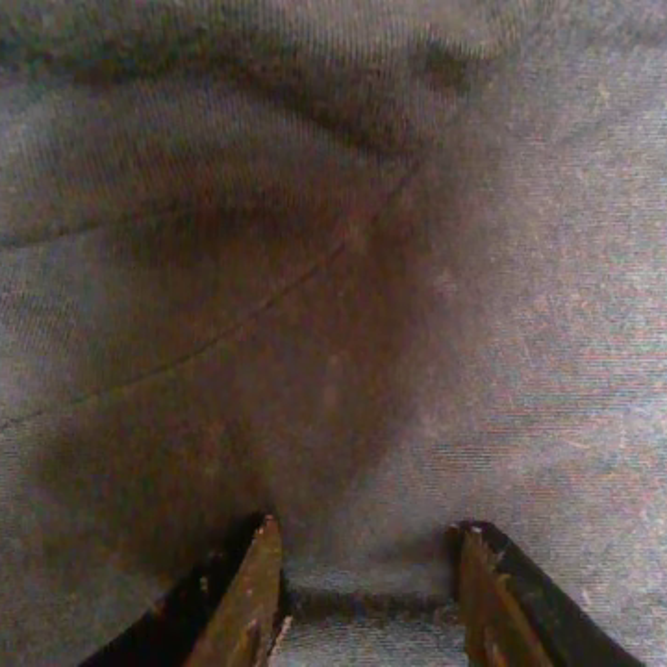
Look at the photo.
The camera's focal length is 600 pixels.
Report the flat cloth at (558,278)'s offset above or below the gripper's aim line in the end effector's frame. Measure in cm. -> up 4.1
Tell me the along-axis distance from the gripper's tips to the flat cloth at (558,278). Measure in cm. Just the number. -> 1.2
